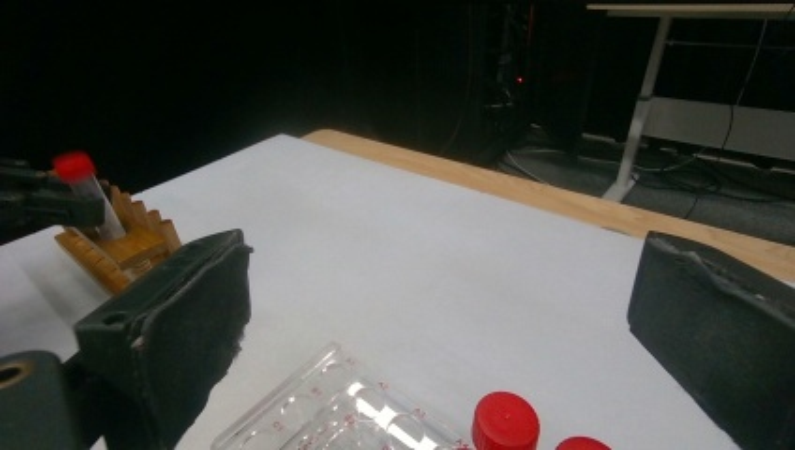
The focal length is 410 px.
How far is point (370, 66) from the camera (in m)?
1.67
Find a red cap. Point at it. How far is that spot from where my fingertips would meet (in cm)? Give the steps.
Where the fingertips would meet: at (429, 248), depth ≈ 11.2 cm
Red cap: at (507, 426), depth ≈ 12.9 cm
Forward = object depth − fingertip depth = 12.9 − 11.2 = 1.7 cm
Right of the fingertips ≈ 2.6 cm
Down from the fingertips ≈ 5.8 cm
Straight-line distance = √(forward² + right² + down²) = √(1.7² + 2.6² + 5.8²) = 6.6 cm
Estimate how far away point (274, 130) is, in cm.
144.4
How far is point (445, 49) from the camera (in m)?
1.50
